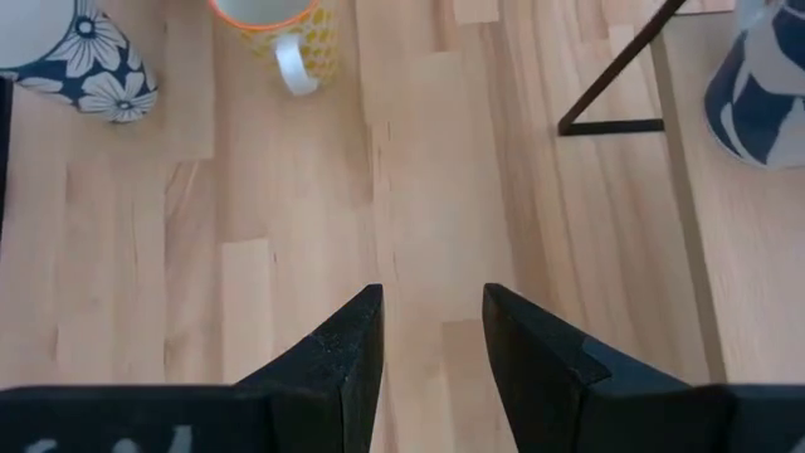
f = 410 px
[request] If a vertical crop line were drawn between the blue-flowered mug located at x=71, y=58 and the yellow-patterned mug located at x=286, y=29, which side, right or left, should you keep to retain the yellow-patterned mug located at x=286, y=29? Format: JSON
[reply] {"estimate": "right"}
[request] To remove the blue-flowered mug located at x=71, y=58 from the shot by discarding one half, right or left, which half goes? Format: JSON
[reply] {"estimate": "left"}
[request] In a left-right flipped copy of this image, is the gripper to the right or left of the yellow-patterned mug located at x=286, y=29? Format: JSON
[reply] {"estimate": "left"}
